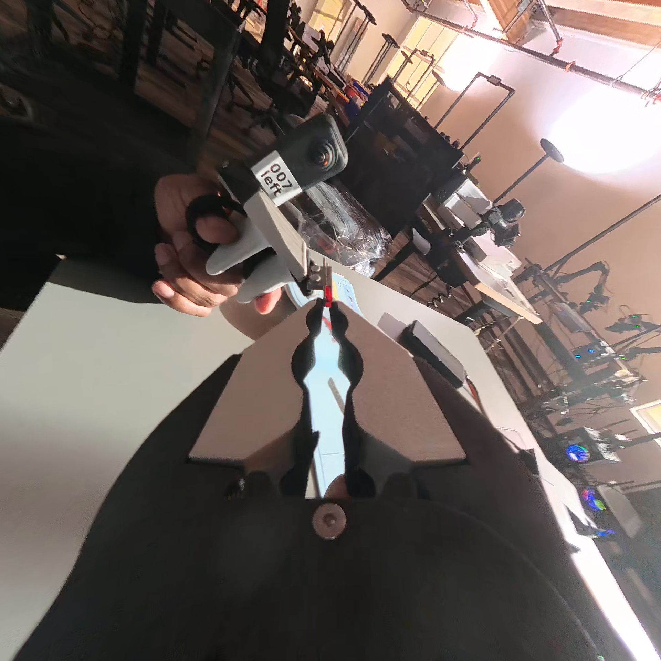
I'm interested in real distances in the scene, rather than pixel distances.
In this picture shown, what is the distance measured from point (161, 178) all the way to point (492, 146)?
5.644 metres

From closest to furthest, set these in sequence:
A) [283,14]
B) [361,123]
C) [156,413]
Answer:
[156,413]
[361,123]
[283,14]

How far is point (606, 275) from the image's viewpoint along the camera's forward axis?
2746 millimetres

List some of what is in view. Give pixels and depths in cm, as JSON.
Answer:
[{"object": "grey table", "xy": [89, 357], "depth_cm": 18.8}]

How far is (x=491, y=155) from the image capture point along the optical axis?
14.190 ft

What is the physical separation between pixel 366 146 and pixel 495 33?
6214mm

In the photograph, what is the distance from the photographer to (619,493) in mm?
1740

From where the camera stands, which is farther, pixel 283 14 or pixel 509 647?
pixel 283 14

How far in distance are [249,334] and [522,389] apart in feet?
12.561

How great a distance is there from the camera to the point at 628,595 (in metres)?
1.841

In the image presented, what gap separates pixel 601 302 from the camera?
284.5 cm

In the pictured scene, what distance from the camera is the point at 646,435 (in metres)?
2.537

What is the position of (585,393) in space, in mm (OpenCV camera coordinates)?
(2191, 540, 2383)

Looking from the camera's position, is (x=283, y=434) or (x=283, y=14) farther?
(x=283, y=14)

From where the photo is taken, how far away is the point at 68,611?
43mm

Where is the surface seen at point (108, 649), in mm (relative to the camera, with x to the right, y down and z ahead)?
(-30, 43, 37)

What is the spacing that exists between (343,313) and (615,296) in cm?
413.3

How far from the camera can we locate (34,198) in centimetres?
19.6
